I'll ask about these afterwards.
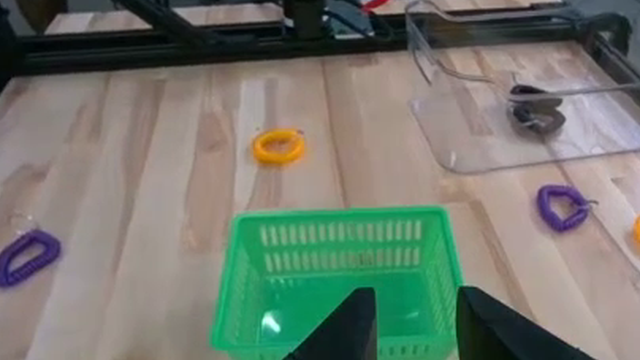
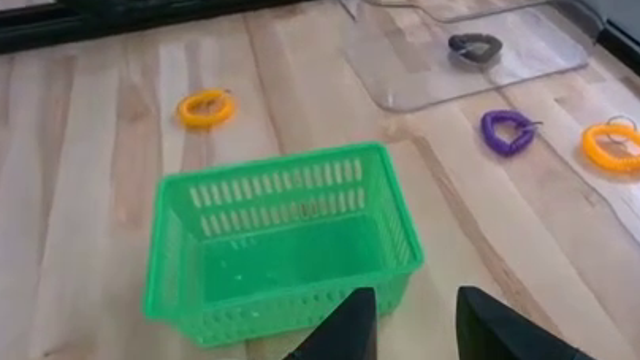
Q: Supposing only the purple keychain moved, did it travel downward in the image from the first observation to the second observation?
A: no
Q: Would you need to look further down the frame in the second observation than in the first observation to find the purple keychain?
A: no
